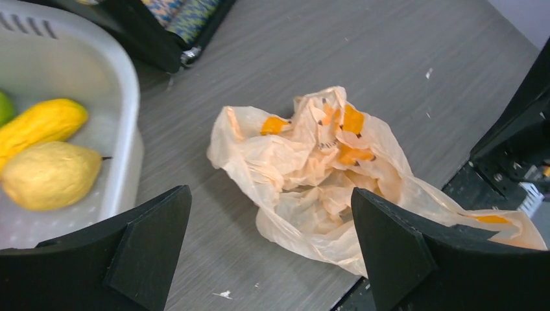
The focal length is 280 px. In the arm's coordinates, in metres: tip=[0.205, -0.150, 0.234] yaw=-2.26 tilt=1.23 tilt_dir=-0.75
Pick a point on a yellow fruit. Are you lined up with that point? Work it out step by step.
Yellow fruit: pixel (48, 176)
Going straight down, the gripper lands at: (240, 230)
Gap right in the picture ≈ -0.191 m
Gap up in the picture ≈ 0.040 m
Picture right, in the arm's axes = (cos(yaw), sin(yaw)) = (cos(-2.26), sin(-2.26)) = (-0.636, -0.772)
Picture up, in the arm's axes = (-sin(yaw), cos(yaw)) = (0.772, -0.636)
Move = gap right × picture right + gap up × picture up = -0.191 × (-0.636, -0.772) + 0.040 × (0.772, -0.636) = (0.152, 0.122) m
Goal = tip + move = (0.205, -0.150) + (0.152, 0.122) = (0.357, -0.028) m
Length of the move = √(0.152² + 0.122²) = 0.195 m
Lined up (within 0.02 m)? 0.195 ≥ 0.02, so no
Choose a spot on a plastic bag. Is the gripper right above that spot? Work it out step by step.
Plastic bag: pixel (296, 161)
Going straight down, the gripper lands at: (240, 230)
Gap right in the picture ≈ 0.051 m
Gap up in the picture ≈ 0.063 m
Picture right, in the arm's axes = (cos(yaw), sin(yaw)) = (cos(-2.26), sin(-2.26)) = (-0.636, -0.772)
Picture up, in the arm's axes = (-sin(yaw), cos(yaw)) = (0.772, -0.636)
Move = gap right × picture right + gap up × picture up = 0.051 × (-0.636, -0.772) + 0.063 × (0.772, -0.636) = (0.016, -0.079) m
Goal = tip + move = (0.205, -0.150) + (0.016, -0.079) = (0.221, -0.229) m
Length of the move = √(0.016² + (-0.079)²) = 0.081 m
Lined up (within 0.02 m)? 0.081 ≥ 0.02, so no
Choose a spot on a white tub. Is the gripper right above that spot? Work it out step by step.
White tub: pixel (63, 61)
Going straight down, the gripper lands at: (240, 230)
Gap right in the picture ≈ -0.189 m
Gap up in the picture ≈ 0.151 m
Picture right, in the arm's axes = (cos(yaw), sin(yaw)) = (cos(-2.26), sin(-2.26)) = (-0.636, -0.772)
Picture up, in the arm's axes = (-sin(yaw), cos(yaw)) = (0.772, -0.636)
Move = gap right × picture right + gap up × picture up = -0.189 × (-0.636, -0.772) + 0.151 × (0.772, -0.636) = (0.237, 0.050) m
Goal = tip + move = (0.205, -0.150) + (0.237, 0.050) = (0.442, -0.100) m
Length of the move = √(0.237² + 0.050²) = 0.242 m
Lined up (within 0.02 m)? 0.242 ≥ 0.02, so no
